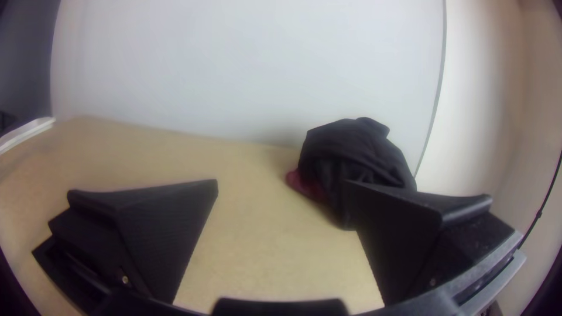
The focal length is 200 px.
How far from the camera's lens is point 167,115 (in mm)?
689

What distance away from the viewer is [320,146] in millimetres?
355

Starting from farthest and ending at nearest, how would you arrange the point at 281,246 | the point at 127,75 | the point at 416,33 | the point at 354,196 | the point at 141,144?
1. the point at 127,75
2. the point at 416,33
3. the point at 141,144
4. the point at 281,246
5. the point at 354,196

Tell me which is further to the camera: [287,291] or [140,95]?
[140,95]

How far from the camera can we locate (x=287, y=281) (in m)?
0.181

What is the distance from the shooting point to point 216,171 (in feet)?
1.305

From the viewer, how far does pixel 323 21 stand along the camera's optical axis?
562mm

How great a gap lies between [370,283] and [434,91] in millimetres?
731

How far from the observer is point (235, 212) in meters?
0.289

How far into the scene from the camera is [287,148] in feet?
1.848

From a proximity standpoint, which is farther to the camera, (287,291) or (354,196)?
(287,291)

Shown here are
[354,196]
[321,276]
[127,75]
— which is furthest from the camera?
[127,75]

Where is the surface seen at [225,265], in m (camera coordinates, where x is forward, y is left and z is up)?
(0.191, 0.066, -0.153)

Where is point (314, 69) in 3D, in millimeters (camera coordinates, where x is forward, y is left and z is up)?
(615, -103, 208)

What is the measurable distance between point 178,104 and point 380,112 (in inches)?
28.79

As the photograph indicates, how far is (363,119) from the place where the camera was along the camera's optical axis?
16.78 inches

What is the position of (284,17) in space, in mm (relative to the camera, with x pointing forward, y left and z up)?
(565, -8, 372)

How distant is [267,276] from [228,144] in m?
0.405

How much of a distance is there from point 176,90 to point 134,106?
0.240 metres

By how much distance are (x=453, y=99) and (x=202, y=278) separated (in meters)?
0.956

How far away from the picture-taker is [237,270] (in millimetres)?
188

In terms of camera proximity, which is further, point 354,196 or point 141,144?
point 141,144

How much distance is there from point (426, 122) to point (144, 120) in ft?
3.759
